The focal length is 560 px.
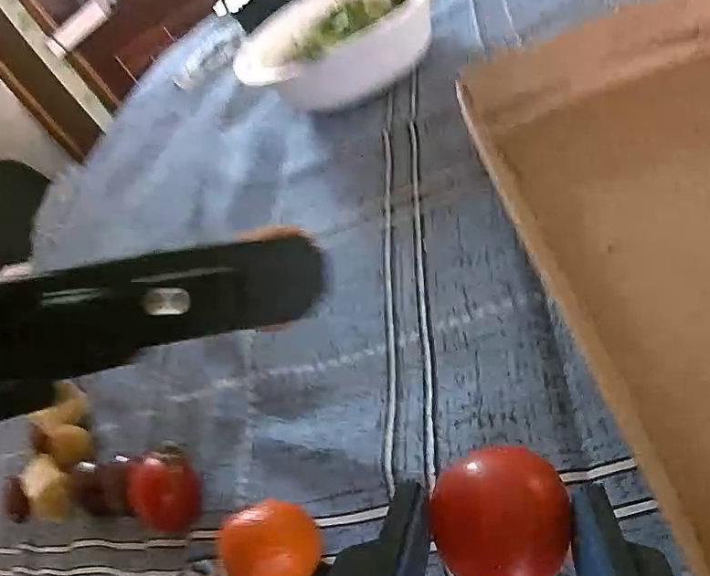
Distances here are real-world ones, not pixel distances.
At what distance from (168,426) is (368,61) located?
0.233 m

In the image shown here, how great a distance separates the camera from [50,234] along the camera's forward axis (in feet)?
1.718

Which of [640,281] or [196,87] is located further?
[196,87]

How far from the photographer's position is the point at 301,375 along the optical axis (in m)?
0.238

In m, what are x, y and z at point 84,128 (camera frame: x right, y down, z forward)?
(-0.891, -0.519, 1.617)

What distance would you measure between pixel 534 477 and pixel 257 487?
0.453ft

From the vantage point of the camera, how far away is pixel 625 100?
0.799 feet

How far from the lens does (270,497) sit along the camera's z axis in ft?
0.686

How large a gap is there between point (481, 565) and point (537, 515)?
0.016 meters

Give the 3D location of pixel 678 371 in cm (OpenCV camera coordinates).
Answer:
(10.1, 2.5, 15.5)

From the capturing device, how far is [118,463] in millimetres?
246

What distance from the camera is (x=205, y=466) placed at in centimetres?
23.6

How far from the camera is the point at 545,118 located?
0.261 meters

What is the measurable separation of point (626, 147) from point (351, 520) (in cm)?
19.4

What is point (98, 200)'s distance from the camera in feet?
1.673

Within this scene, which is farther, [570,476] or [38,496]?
[38,496]

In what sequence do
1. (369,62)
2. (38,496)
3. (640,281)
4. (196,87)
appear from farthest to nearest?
(196,87) > (369,62) > (38,496) > (640,281)

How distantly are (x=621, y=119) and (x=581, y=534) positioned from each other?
0.209 m

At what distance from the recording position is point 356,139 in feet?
1.095

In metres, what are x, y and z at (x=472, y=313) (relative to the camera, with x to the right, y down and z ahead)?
(0.045, 0.010, 0.212)

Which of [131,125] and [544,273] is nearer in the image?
[544,273]

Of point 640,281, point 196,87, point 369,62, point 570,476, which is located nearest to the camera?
point 570,476

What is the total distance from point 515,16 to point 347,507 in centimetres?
32.9
